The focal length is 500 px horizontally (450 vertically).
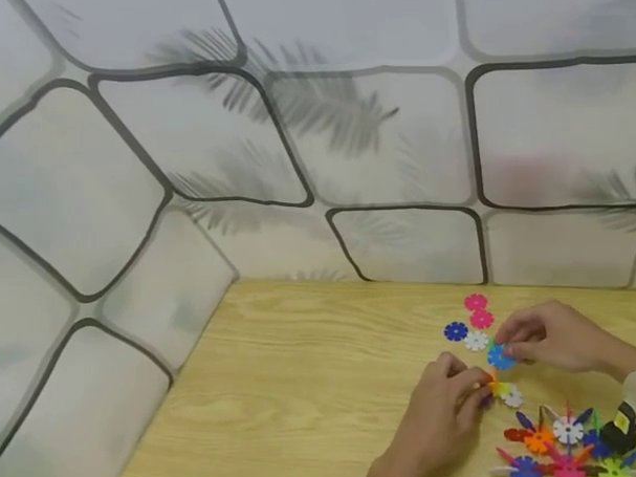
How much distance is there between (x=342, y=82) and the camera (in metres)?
0.47

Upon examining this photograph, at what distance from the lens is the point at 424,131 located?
0.49 meters

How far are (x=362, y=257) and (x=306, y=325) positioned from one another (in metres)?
0.14

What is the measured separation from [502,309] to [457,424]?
8.22 inches

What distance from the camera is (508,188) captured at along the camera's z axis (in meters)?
0.52

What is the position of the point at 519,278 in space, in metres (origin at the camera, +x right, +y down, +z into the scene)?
(0.266, 0.060, 0.639)

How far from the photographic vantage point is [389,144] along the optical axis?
1.702 ft

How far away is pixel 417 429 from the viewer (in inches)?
19.12

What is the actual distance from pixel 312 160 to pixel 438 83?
17.8cm

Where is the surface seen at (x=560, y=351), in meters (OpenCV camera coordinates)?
(0.243, 0.129, 0.472)

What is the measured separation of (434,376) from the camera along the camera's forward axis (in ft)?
1.77

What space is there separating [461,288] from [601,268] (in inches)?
7.77

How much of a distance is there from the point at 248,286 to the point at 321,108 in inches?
15.88

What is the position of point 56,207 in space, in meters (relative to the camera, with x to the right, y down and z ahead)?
(-0.236, -0.032, 0.550)

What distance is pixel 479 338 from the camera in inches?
24.80

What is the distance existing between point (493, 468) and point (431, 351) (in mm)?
175

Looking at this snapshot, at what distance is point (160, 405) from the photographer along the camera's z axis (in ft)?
2.31

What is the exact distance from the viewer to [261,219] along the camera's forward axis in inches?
27.39
